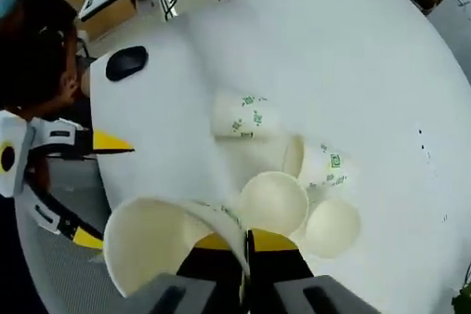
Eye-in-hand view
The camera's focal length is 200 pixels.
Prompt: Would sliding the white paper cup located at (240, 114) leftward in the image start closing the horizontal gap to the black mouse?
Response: yes

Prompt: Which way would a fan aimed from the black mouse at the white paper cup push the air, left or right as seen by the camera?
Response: right

